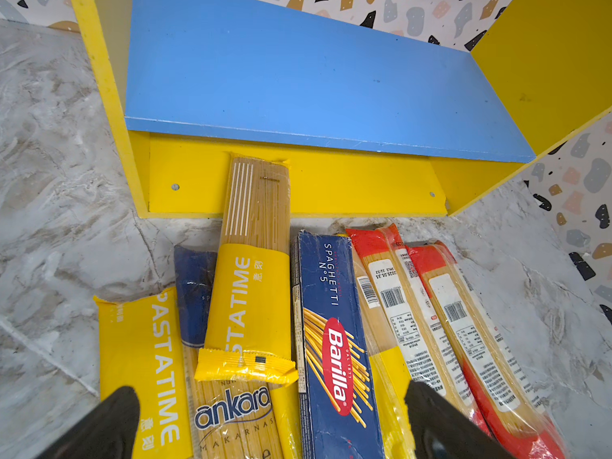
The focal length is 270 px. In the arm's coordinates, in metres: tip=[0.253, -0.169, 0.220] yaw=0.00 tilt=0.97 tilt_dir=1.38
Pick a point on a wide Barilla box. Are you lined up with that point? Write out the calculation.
Wide Barilla box: pixel (339, 412)
Spot straight below the gripper: (216, 403)
Offset right in the image ≈ 0.111 m
Offset up in the image ≈ -0.007 m
Image right, in the arm's axes = (cos(yaw), sin(yaw)) = (cos(0.00), sin(0.00)) = (1.000, 0.000)
Image up, in the arm's axes = (-sin(yaw), cos(yaw)) = (0.000, 1.000)
Move = offset right × image right + offset up × image up = 0.111 × (1.000, 0.000) + (-0.007) × (0.000, 1.000) = (0.111, -0.007) m
New position = tip + move = (0.253, -0.169) + (0.111, -0.007) = (0.364, -0.176) m
Distance to move = √(0.111² + (-0.007)²) = 0.111 m
Lined up (within 0.02 m)? 0.111 ≥ 0.02, so no
